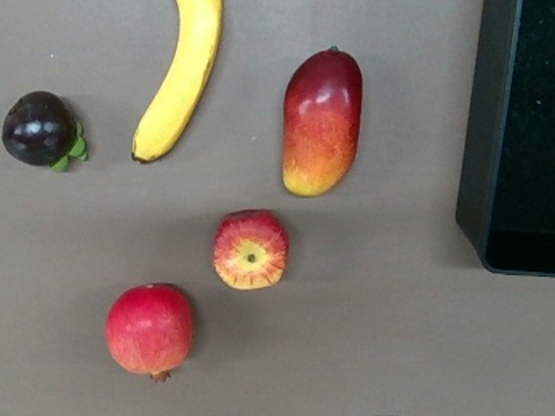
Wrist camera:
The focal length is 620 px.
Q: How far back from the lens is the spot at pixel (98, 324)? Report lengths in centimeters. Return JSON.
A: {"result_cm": 58.7}
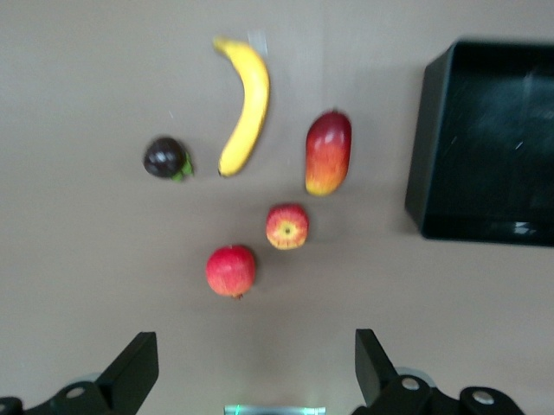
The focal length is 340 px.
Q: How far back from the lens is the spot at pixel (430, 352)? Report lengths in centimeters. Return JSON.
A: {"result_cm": 59.5}
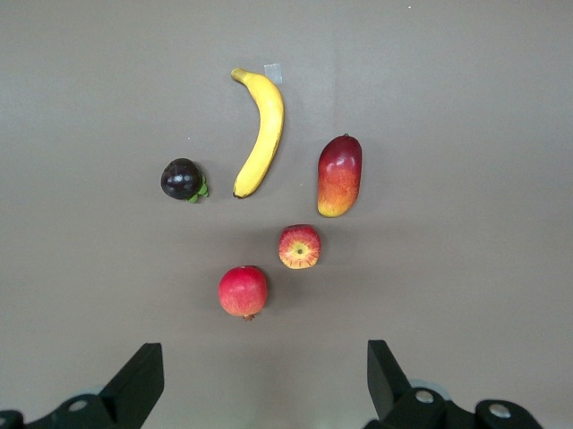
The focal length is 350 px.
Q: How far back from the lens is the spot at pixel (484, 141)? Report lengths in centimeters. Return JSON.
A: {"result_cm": 52.2}
